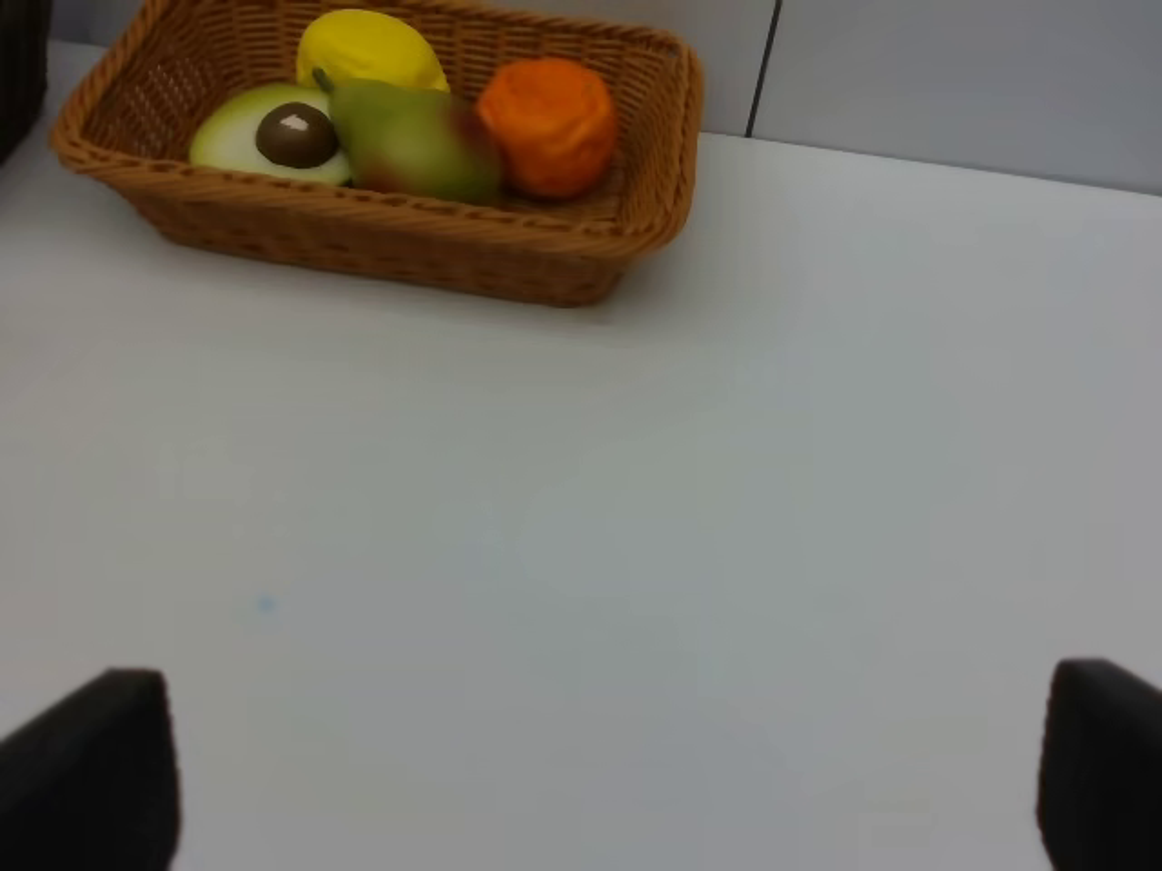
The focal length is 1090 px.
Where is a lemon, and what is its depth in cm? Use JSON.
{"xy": [353, 44], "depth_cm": 56.0}
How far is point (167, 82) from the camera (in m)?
0.580
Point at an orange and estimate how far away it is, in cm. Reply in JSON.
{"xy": [547, 109], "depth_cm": 55.0}
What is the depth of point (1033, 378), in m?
0.547
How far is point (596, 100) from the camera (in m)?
0.558
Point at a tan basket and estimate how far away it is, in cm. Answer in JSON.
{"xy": [187, 53], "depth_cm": 59.8}
